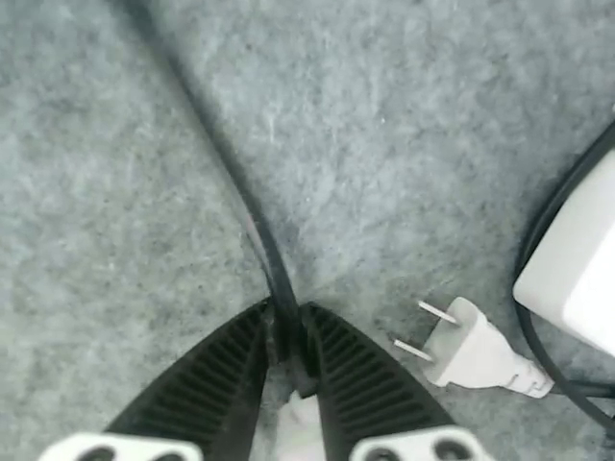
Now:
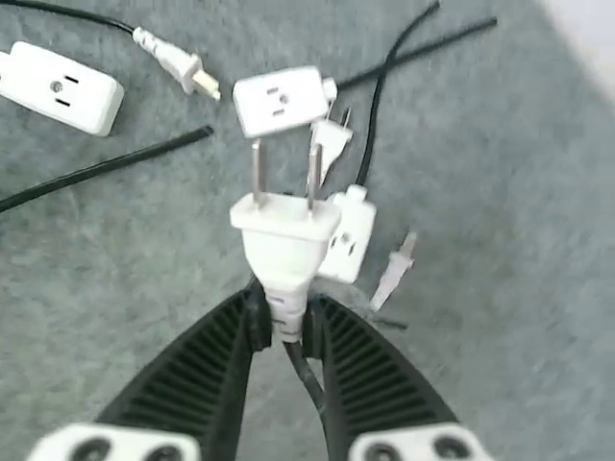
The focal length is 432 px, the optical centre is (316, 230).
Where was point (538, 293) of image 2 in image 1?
out of view
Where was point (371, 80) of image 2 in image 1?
out of view
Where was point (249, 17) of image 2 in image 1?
out of view
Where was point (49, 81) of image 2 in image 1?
out of view
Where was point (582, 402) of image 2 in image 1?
out of view
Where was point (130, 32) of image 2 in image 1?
out of view
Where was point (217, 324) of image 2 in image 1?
on the gripper
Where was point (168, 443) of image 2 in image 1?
on the gripper
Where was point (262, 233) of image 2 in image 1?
moved
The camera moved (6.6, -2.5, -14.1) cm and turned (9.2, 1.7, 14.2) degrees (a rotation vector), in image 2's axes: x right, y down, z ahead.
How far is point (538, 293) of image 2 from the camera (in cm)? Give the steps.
In image 1: out of view, so can't triangulate
Depth ≈ 31.3 cm
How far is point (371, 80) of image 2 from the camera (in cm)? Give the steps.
In image 1: out of view, so can't triangulate
Depth ≈ 26.8 cm
